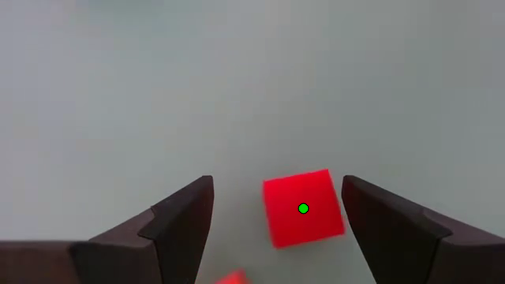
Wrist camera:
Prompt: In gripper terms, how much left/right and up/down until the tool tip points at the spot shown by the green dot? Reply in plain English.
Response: Shift 0.4 inches to the right and 0.2 inches down.

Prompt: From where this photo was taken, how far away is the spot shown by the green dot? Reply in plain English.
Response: 4.2 inches, roughly.

